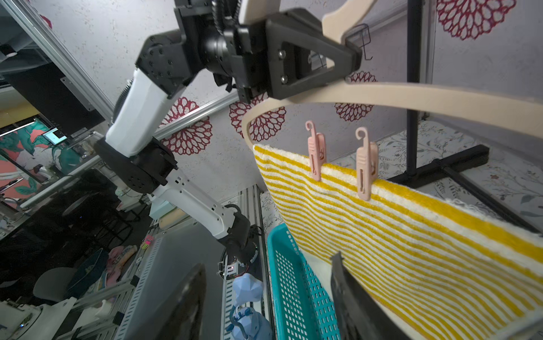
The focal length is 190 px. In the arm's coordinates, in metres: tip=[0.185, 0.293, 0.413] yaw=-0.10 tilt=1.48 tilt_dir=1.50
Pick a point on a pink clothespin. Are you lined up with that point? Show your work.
Pink clothespin: at (362, 176)
Where the gripper would land if lowered vertically: below the picture
Offset right in the picture ≈ 0.079 m
Offset up in the picture ≈ 0.097 m
Picture right, in the arm's axes = (cos(yaw), sin(yaw)) = (cos(-0.10), sin(-0.10)) = (0.995, -0.100)
Picture up, in the arm's axes = (-sin(yaw), cos(yaw)) = (0.100, 0.995)
Move = offset right × picture right + offset up × picture up = 0.079 × (0.995, -0.100) + 0.097 × (0.100, 0.995) = (0.088, 0.089) m
Goal = tip + move = (0.185, 0.293) + (0.088, 0.089) = (0.273, 0.382) m
Distance to move = √(0.088² + 0.089²) = 0.125 m
Lined up (within 0.02 m)? 0.125 ≥ 0.02, so no
